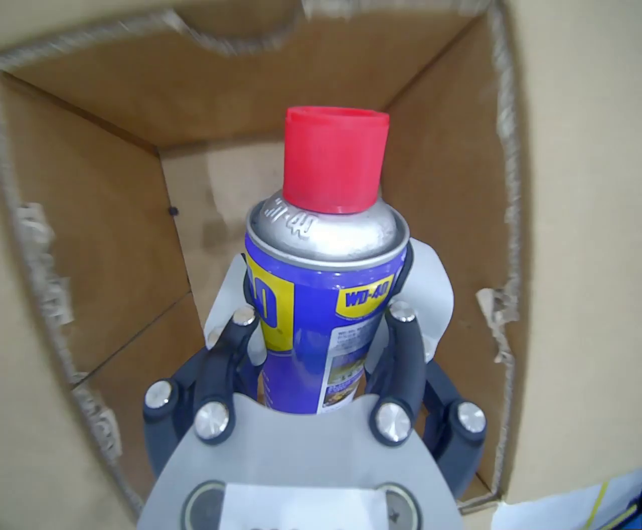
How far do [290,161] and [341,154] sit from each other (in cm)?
1.9

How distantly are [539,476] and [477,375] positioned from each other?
7.9 centimetres

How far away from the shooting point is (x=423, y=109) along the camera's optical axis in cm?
15.9

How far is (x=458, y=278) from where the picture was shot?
158 mm

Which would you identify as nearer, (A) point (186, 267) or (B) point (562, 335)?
(B) point (562, 335)

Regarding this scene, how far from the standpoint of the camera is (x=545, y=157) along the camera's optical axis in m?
0.10

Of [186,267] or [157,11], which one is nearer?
[157,11]

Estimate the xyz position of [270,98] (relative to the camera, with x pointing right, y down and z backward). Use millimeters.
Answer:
(-27, -110, -161)

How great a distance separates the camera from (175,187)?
233mm

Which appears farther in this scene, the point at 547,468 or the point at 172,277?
the point at 172,277

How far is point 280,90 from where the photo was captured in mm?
151

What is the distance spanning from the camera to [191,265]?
248 millimetres

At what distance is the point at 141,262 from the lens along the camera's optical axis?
17.6cm

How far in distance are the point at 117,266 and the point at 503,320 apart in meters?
0.23

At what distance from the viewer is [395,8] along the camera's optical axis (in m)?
0.09

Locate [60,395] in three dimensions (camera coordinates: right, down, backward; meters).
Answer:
(-0.116, 0.064, -0.104)

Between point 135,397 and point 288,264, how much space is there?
149mm

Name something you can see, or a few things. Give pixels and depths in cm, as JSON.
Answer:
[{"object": "spray can", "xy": [321, 285], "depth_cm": 7.7}, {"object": "cardboard box", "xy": [100, 166], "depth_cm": 14.5}, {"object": "red cap", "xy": [334, 160], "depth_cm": 7.1}]
